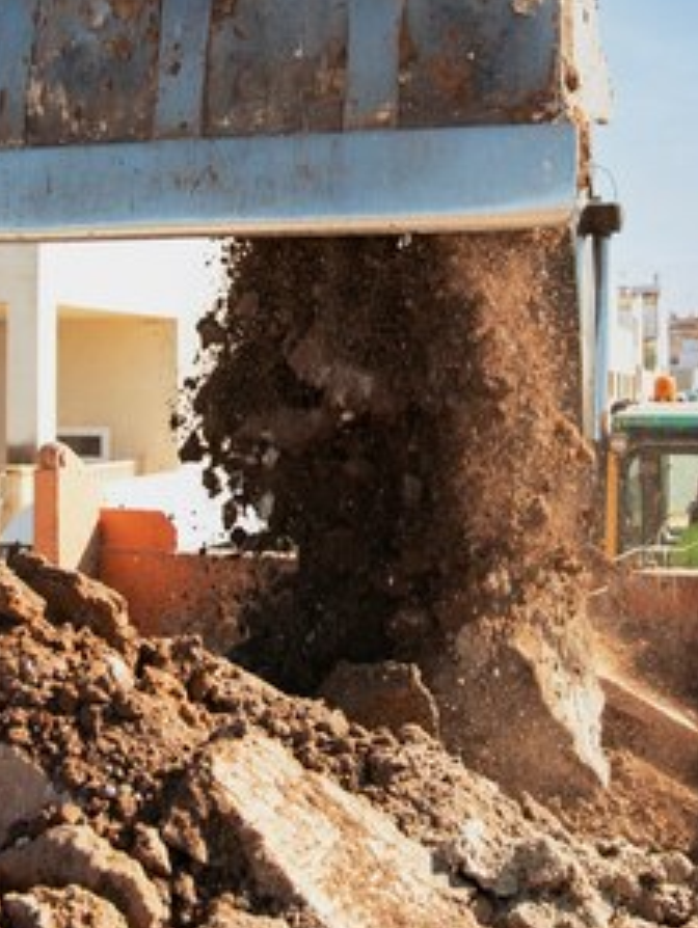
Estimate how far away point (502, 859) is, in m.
3.16
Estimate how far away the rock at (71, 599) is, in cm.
364.6
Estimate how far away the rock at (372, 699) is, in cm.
400.8
